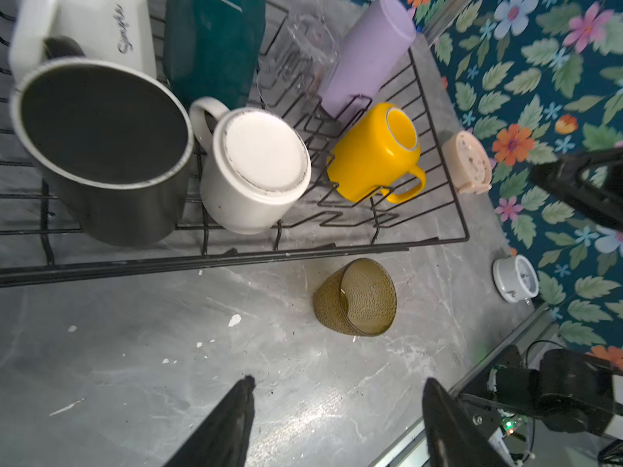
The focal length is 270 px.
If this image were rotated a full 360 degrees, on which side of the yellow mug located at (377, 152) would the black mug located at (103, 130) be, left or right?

Left.

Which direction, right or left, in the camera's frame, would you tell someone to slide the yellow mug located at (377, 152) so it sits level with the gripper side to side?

Left.

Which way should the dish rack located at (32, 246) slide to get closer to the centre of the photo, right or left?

Right.

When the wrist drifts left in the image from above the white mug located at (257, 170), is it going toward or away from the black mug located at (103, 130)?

Toward.

